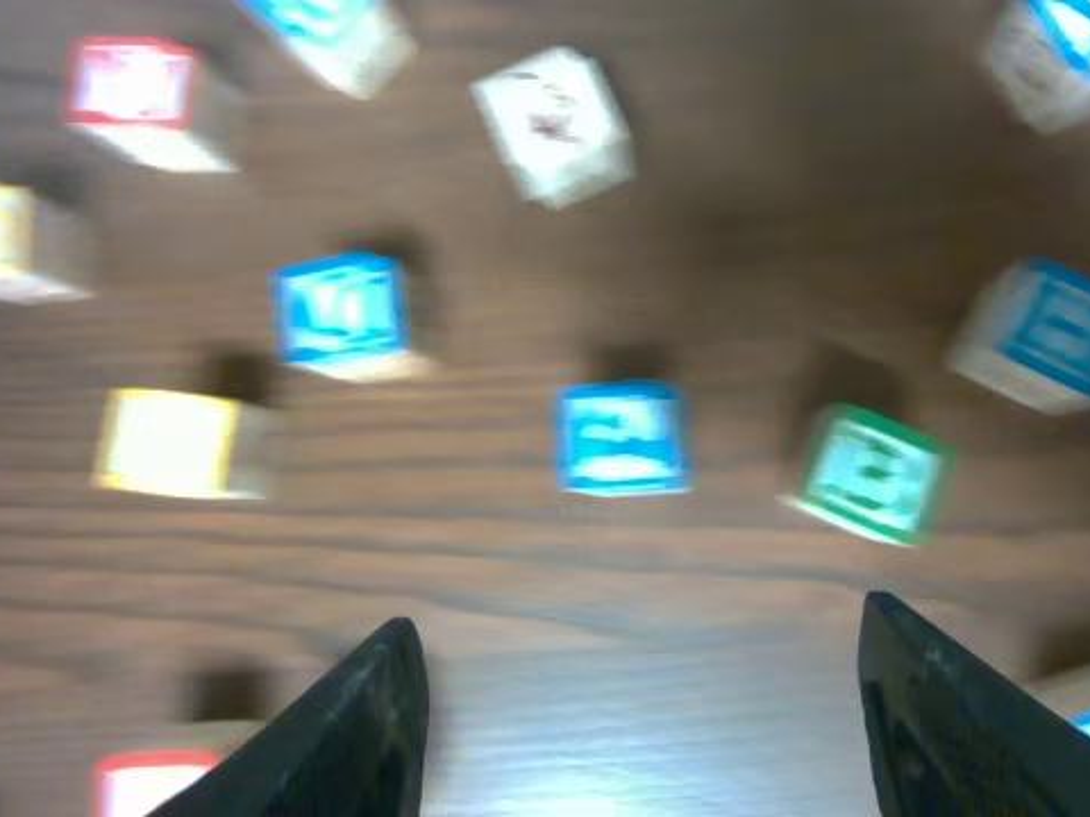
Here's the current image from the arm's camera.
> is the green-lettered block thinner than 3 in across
yes
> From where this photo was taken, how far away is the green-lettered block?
around 7.8 in
